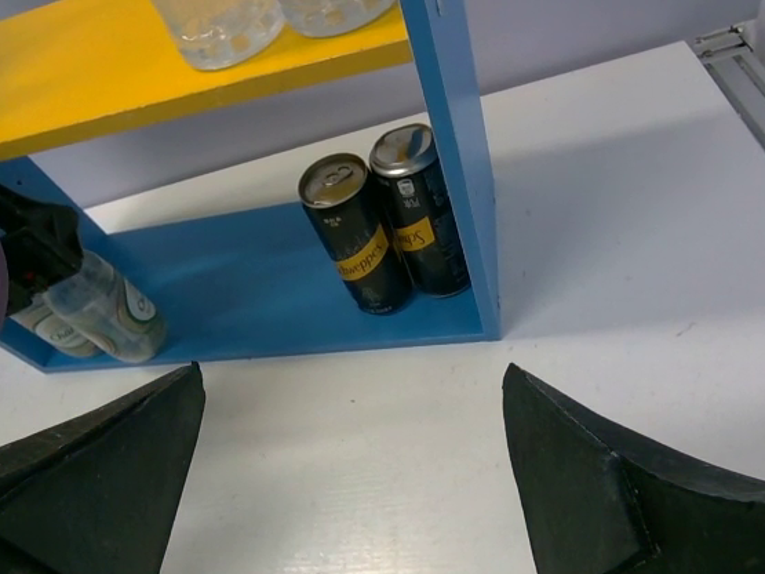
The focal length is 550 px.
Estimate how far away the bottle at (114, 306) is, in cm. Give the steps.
True span ≈ 6.2 cm
Edges: (88, 337), (133, 286)
Span in the image = √((133 - 88)² + (337 - 286)²) = 68 px
Distance from the camera = focal length · true span / span in the image = 550 · 6.2 / 68 = 50.1 cm
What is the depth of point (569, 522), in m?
0.098
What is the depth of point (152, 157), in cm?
72.9
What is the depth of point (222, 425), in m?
0.489
